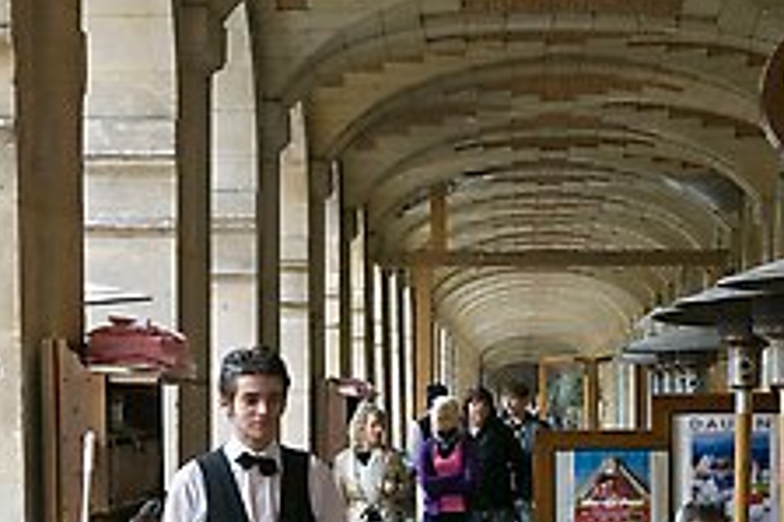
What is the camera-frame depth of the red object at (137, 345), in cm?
719.5
